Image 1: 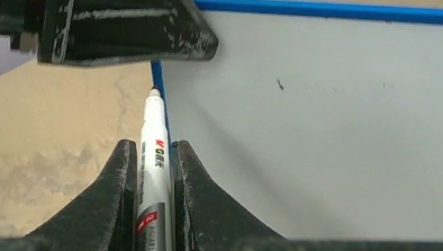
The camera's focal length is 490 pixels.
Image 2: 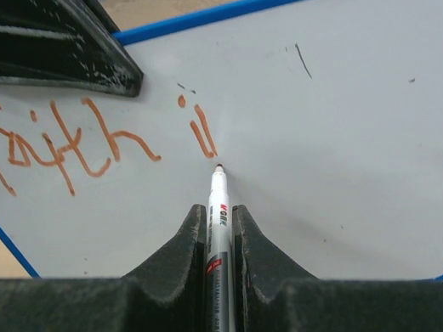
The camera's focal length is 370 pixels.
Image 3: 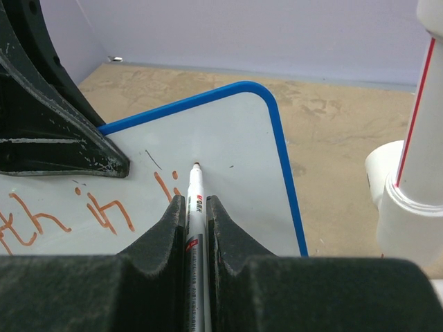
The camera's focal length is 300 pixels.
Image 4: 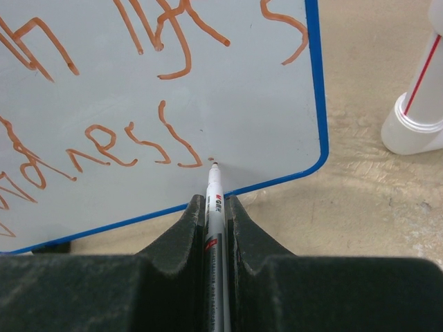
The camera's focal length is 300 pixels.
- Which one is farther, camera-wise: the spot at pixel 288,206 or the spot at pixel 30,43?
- The spot at pixel 288,206
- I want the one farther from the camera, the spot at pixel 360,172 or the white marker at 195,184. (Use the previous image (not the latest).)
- The spot at pixel 360,172
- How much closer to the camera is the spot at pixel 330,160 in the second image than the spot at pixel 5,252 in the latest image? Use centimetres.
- 5.0 cm
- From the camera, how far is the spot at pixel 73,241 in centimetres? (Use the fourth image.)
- 27.5 cm
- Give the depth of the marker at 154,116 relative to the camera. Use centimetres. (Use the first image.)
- 16.9 cm
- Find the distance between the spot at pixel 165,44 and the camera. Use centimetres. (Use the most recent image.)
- 14.8 cm
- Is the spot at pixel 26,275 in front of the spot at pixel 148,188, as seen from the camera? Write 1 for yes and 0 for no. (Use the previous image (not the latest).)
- 1
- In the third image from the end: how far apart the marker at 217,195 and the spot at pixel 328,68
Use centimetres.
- 8.1 cm
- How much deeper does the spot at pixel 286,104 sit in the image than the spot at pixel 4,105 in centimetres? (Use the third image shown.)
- 32.6 cm
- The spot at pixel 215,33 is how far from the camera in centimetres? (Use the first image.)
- 23.8 cm
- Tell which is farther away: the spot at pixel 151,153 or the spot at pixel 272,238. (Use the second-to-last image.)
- The spot at pixel 272,238
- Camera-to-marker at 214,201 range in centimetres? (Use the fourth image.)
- 14.6 cm
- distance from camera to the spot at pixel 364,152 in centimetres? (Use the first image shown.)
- 24.9 cm
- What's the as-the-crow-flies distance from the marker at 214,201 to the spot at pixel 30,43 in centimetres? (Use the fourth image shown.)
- 11.6 cm
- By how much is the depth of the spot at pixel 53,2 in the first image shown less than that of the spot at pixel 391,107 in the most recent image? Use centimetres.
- 8.0 cm
